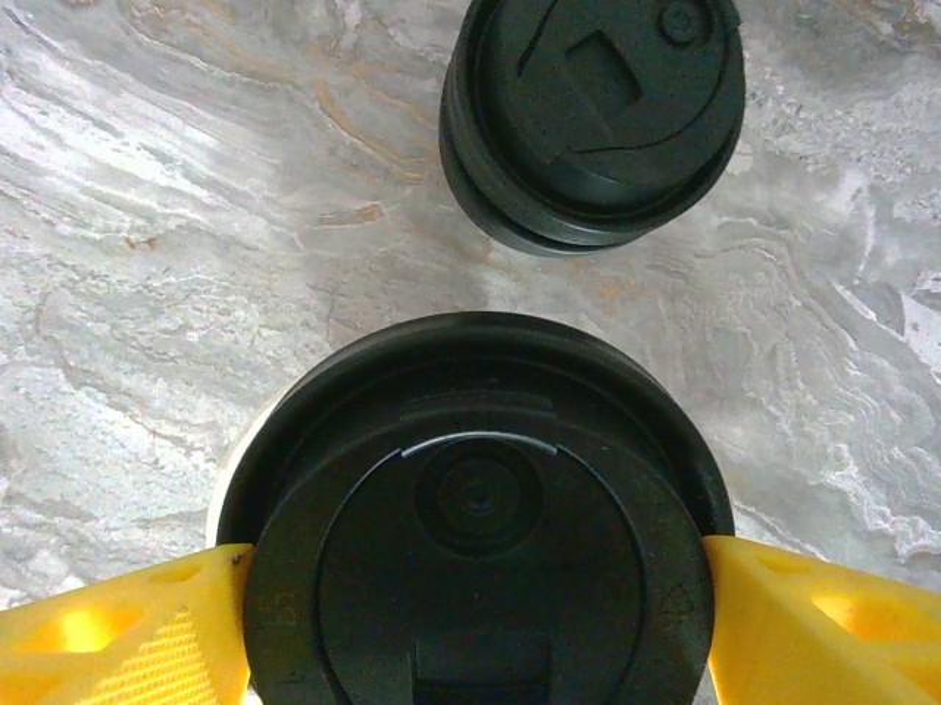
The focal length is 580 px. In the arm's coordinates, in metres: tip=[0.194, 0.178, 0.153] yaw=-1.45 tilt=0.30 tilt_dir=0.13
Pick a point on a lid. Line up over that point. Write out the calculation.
Lid: at (471, 500)
Where the gripper would land: (479, 570)
Offset right in the picture ≈ -0.001 m
Offset up in the picture ≈ 0.016 m
Picture right, in the arm's axes = (cos(yaw), sin(yaw)) = (cos(-1.45), sin(-1.45)) = (0.121, -0.993)
Picture up, in the arm's axes = (-sin(yaw), cos(yaw)) = (0.993, 0.121)
Move = offset right × picture right + offset up × picture up = -0.001 × (0.121, -0.993) + 0.016 × (0.993, 0.121) = (0.016, 0.003) m
New position = tip + move = (0.194, 0.178) + (0.016, 0.003) = (0.210, 0.181) m
Distance to move = √(0.016² + 0.003²) = 0.016 m
Already lined up (within 0.02 m)? 0.016 < 0.02, so yes
